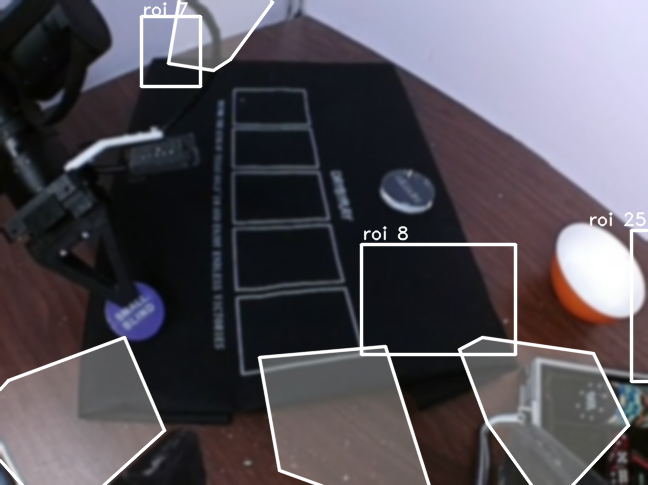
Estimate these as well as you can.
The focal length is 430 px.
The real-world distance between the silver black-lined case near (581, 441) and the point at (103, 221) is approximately 426 millimetres.
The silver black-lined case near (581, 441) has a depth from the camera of 311 millimetres.
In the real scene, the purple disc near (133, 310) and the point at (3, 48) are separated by 213 millimetres, point to point.
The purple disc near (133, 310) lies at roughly 314 millimetres from the camera.
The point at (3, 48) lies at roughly 202 millimetres from the camera.
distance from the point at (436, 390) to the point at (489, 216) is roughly 235 millimetres
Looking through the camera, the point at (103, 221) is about 272 millimetres away.
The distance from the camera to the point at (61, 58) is 220 millimetres.
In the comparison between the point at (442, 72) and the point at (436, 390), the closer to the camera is the point at (436, 390).
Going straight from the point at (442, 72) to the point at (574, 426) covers 536 millimetres.
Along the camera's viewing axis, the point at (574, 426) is 308 millimetres out.
